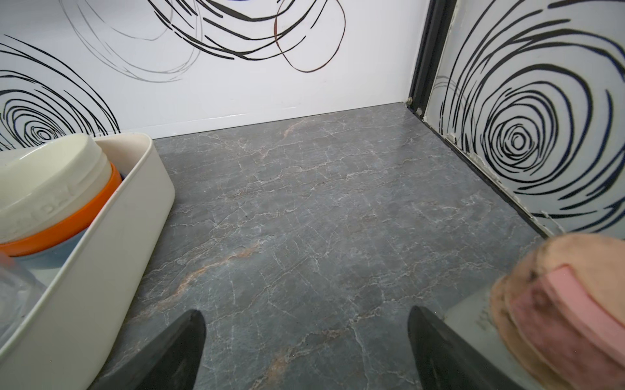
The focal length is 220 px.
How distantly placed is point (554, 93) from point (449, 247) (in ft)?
0.667

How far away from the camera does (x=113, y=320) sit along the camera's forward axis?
16.6 cm

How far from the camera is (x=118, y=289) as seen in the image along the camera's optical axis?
173mm

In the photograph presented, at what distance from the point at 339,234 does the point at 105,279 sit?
198mm

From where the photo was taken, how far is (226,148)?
369 millimetres

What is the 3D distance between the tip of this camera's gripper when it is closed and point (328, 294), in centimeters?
10.1

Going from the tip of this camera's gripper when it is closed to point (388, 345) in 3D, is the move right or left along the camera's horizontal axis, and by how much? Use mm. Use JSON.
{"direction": "right", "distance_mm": 62}

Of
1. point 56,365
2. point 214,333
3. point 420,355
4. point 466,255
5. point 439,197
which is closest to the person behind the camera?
point 420,355

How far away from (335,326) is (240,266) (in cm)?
10.2

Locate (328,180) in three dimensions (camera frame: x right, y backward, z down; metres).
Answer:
(0.030, -0.291, -0.016)

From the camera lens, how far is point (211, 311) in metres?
0.186

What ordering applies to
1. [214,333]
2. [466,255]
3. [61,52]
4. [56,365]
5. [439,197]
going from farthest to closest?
[61,52], [439,197], [466,255], [214,333], [56,365]

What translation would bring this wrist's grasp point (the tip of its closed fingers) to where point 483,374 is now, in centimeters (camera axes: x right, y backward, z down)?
(4.9, 3.6, -0.5)

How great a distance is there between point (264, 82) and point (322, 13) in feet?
0.478

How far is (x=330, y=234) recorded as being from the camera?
9.10 inches

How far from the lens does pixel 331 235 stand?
0.755ft

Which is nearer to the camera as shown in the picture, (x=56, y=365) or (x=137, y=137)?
(x=56, y=365)

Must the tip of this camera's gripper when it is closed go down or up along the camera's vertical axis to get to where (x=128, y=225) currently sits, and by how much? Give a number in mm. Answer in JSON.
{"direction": "up", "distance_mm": 24}

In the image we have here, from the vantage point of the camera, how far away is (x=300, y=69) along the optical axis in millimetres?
414

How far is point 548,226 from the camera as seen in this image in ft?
0.848

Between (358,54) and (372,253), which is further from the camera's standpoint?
(358,54)

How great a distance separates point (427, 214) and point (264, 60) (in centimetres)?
36.3

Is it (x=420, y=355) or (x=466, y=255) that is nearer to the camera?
(x=420, y=355)

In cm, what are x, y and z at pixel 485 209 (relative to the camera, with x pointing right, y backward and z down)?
(19.4, -23.5, 1.6)

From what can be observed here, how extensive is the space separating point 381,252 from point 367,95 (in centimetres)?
34.9

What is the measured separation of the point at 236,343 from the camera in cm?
16.9

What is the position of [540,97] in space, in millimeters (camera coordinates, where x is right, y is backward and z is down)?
(270, -251, -104)
